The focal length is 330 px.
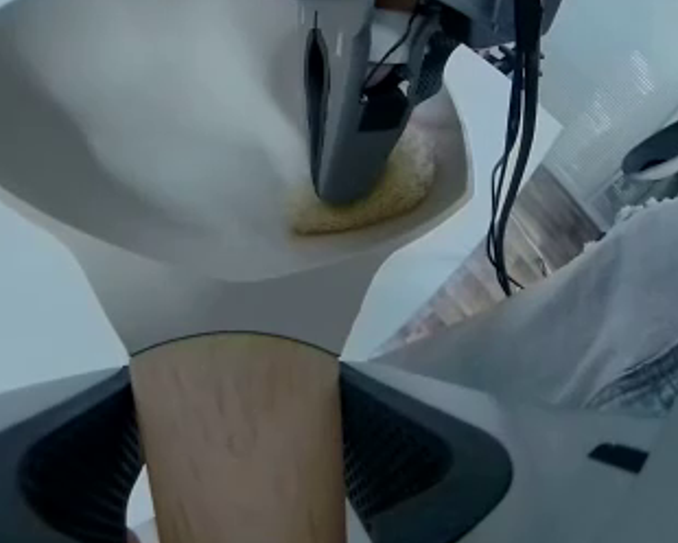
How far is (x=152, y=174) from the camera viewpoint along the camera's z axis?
7.49 inches

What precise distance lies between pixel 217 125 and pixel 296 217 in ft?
0.373

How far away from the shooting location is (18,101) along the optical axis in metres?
0.120

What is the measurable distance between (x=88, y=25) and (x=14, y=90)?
0.098 m

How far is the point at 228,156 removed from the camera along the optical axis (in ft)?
0.739

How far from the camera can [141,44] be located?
20.3 centimetres

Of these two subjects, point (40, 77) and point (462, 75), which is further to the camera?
point (462, 75)

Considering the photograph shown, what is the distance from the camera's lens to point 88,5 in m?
0.157

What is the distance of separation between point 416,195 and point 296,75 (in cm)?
15.9

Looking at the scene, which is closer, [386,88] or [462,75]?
[386,88]

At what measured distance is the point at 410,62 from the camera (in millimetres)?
129

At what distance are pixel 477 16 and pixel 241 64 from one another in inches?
8.85

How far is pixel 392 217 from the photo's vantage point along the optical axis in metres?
0.200

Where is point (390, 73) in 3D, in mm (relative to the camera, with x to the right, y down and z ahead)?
(26, -83, 130)

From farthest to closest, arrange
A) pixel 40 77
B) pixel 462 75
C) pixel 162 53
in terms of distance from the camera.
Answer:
pixel 462 75, pixel 162 53, pixel 40 77

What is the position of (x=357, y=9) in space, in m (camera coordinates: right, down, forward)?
(0.012, -0.089, 0.096)

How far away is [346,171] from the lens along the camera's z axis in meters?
0.171

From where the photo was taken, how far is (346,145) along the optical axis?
0.499 ft

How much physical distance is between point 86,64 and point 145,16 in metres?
0.075

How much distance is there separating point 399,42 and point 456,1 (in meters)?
0.030

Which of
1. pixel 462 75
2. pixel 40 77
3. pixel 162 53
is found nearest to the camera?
pixel 40 77

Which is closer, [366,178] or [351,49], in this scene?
[351,49]

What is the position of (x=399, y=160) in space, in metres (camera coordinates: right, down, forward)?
(0.038, -0.065, 0.196)
